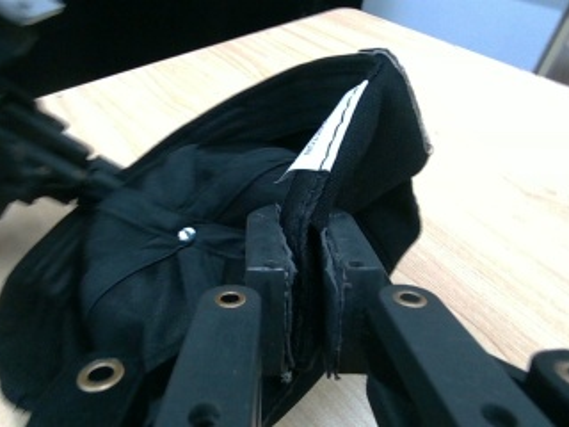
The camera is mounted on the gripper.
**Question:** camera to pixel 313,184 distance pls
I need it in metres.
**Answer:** The depth is 0.097 metres.

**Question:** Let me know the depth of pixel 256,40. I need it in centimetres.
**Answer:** 50.0 centimetres or so.

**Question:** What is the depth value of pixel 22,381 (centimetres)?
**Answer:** 16.6 centimetres.

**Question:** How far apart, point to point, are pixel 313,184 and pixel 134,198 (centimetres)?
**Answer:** About 13.0 centimetres apart.

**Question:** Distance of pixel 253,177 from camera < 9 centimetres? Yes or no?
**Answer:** No.

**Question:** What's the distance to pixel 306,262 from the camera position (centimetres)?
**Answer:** About 9.3 centimetres.

